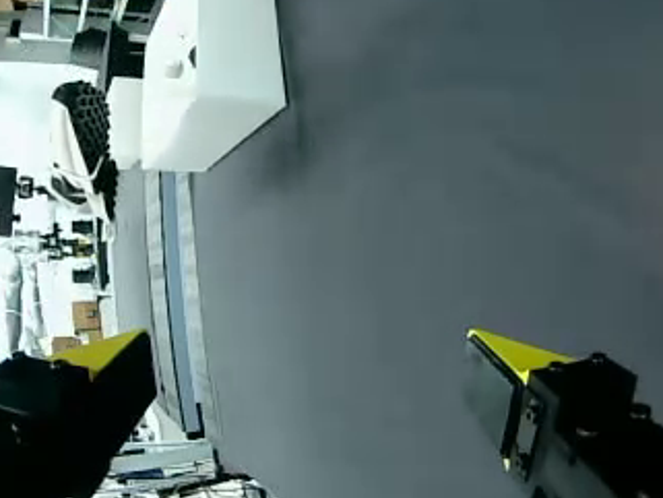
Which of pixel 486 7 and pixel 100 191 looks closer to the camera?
pixel 486 7

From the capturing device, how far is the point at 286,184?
0.63 meters

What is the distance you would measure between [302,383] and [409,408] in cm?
22.3

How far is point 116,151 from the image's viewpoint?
57.47 inches

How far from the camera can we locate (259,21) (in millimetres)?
596

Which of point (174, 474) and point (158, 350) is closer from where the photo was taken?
point (158, 350)

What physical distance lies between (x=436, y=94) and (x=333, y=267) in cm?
25.1

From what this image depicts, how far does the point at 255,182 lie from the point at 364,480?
48.9 centimetres

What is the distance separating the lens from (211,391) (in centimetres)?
98.4

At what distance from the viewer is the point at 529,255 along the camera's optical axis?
12.63 inches

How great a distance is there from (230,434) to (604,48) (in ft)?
3.16

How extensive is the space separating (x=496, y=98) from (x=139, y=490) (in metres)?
2.21

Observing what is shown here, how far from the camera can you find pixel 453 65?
36.2cm

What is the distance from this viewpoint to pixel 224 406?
0.92 m

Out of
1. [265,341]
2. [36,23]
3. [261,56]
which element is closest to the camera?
[261,56]

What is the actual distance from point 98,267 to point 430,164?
380.6 cm

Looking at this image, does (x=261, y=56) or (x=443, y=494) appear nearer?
(x=443, y=494)

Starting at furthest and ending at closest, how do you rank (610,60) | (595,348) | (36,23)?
(36,23) → (595,348) → (610,60)

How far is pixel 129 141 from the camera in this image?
4.789ft

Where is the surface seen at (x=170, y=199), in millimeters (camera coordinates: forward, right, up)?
(1313, -514, 149)

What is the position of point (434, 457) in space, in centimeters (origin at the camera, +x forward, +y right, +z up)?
(41.4, 10.9, -22.4)

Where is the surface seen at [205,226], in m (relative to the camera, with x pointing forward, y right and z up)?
(0.920, -0.274, 0.046)

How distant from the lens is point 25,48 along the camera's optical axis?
3.70 meters
